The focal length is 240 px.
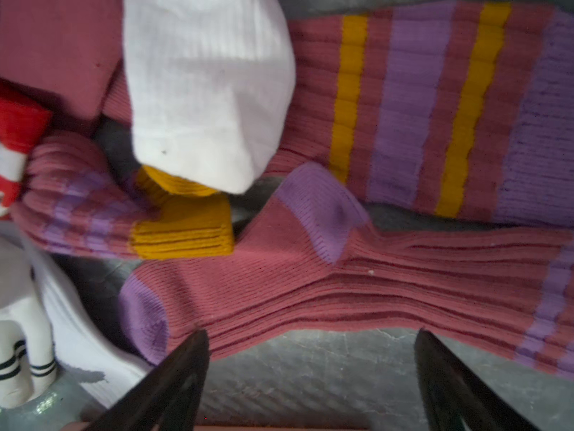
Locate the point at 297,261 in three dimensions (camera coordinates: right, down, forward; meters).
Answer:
(0.006, 0.023, 0.132)

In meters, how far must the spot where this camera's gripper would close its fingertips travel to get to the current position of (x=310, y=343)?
0.057

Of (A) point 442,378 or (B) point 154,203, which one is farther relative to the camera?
(B) point 154,203

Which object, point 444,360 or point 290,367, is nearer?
point 444,360

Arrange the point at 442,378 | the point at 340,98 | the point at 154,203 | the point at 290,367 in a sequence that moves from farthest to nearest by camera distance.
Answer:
the point at 290,367
the point at 154,203
the point at 340,98
the point at 442,378

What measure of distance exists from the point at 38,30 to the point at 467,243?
20.8 centimetres

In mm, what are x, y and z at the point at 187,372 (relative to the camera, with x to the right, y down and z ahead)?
(-34, 50, 88)

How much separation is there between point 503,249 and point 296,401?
148 millimetres

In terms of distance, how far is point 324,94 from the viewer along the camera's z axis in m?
0.107

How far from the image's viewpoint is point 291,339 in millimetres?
150

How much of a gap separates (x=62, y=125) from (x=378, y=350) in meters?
0.213

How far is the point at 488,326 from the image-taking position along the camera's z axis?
0.362ft

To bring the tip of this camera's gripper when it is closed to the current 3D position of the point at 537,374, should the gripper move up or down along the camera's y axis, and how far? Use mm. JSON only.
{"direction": "down", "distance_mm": 28}

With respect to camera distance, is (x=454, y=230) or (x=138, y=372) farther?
(x=138, y=372)

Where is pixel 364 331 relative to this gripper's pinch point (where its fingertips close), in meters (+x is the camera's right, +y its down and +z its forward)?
(0.035, 0.013, 0.039)

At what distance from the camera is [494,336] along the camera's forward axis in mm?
113

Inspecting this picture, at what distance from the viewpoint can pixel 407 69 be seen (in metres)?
0.098

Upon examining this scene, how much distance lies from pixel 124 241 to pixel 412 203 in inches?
4.97

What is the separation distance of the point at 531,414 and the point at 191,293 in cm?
20.0

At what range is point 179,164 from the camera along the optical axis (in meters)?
0.093

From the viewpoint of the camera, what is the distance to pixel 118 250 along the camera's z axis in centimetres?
10.9

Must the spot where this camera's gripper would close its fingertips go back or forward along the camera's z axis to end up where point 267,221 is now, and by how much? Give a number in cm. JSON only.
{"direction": "forward", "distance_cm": 2.4}

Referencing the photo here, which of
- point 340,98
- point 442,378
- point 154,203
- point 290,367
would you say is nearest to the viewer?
point 442,378

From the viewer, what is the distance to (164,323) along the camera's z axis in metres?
0.168

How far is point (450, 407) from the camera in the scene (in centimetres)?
6.7

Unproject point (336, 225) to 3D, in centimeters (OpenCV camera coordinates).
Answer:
(2.5, 0.4, 11.6)

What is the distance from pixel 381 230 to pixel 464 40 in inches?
3.17
